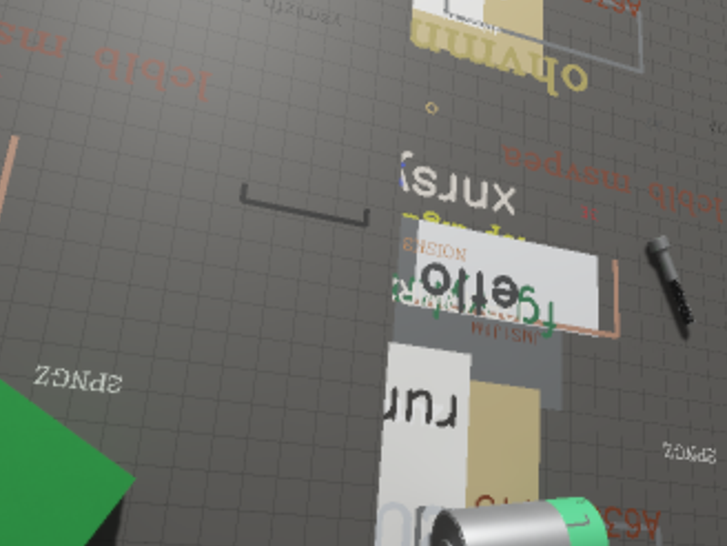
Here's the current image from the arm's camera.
How far off is the bolt at column 670, row 276 from whoever took this picture? In inches, please. Roughly is fine. Leave out the unit.
12
How far away does the spot at pixel column 191, row 296 sit from the point where this was shot? In inches, please. Roughly is fine. Leave out the unit.
9
Estimate the distance from the camera to the spot at pixel column 5, row 36. In inches, please. Roughly is fine. Leave out the unit.
9
Which is farther from the spot the photo was taken from, the spot at pixel column 592, row 420 or the spot at pixel column 45, row 163?
spot at pixel column 592, row 420
Of the spot at pixel column 659, row 271 and the spot at pixel column 258, row 271, which sits deeper in the scene?
spot at pixel column 659, row 271
